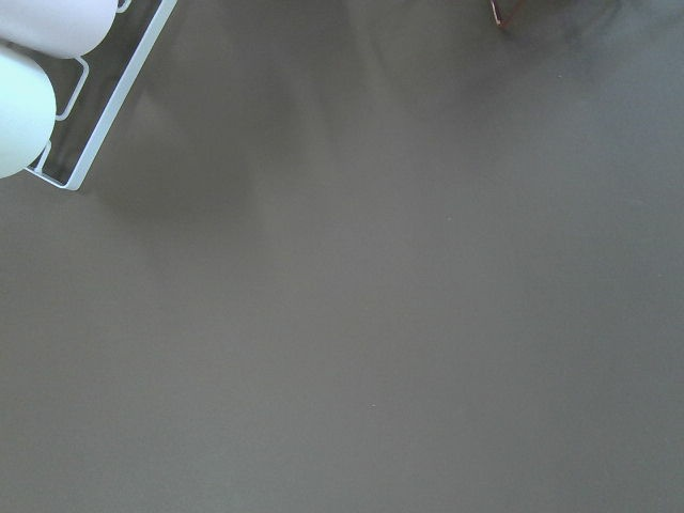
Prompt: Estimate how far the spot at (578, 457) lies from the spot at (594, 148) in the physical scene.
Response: About 21 cm

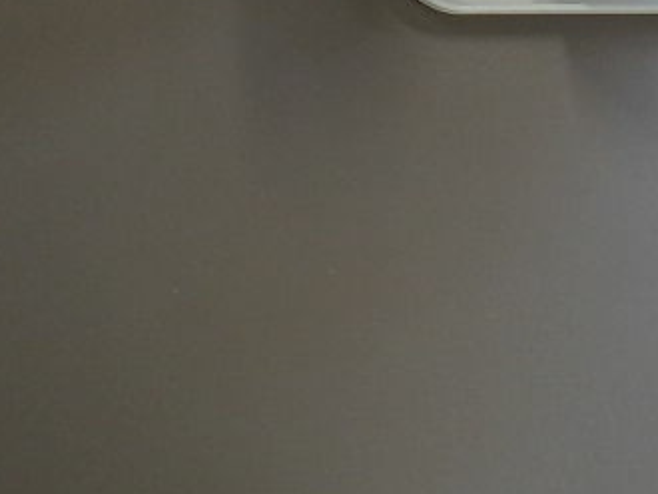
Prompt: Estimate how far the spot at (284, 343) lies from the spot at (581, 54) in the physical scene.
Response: About 21 cm

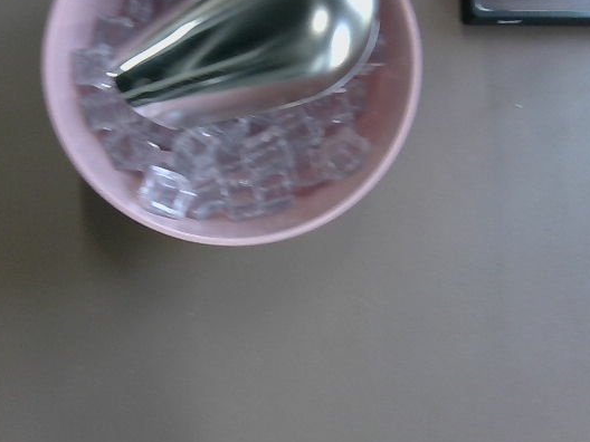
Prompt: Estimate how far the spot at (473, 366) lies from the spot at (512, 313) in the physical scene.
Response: About 5 cm

